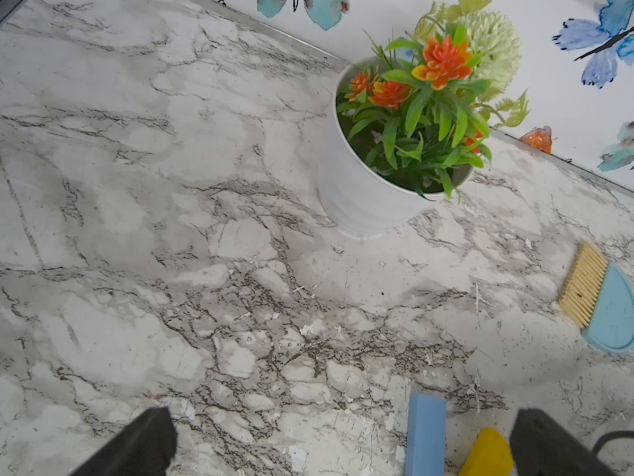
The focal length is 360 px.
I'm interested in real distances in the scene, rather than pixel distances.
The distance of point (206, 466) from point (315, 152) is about twenty-eight centimetres.
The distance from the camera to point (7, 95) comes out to thirty-two centimetres.
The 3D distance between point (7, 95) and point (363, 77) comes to thirty-one centimetres.
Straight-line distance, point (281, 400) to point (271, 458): four centimetres.
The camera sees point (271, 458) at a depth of twenty-eight centimetres.
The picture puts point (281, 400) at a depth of twenty-nine centimetres.
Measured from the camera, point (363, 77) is twenty-six centimetres away.
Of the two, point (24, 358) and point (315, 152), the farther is point (315, 152).
